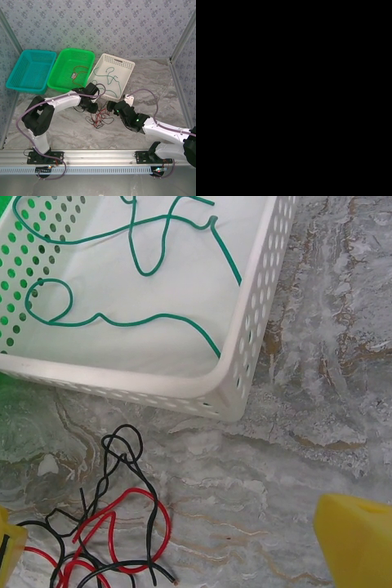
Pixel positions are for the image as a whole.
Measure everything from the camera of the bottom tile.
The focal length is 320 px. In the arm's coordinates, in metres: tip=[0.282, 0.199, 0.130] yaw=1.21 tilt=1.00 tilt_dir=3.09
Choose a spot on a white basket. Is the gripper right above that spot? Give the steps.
White basket: pixel (138, 379)
Spot straight below the gripper: (243, 534)
Offset right in the picture ≈ -0.022 m
Offset up in the picture ≈ 0.065 m
Picture right, in the arm's axes = (cos(yaw), sin(yaw)) = (cos(1.21), sin(1.21)) = (0.353, 0.936)
Picture up, in the arm's axes = (-sin(yaw), cos(yaw)) = (-0.936, 0.353)
Move = offset right * picture right + offset up * picture up = -0.022 * (0.353, 0.936) + 0.065 * (-0.936, 0.353) = (-0.069, 0.002) m
New position = tip + move = (0.282, 0.199) + (-0.069, 0.002) = (0.213, 0.201) m
Length of the move = sqrt((-0.069)^2 + 0.002^2) = 0.069 m
Lined up (within 0.02 m)? 0.069 >= 0.02, so no
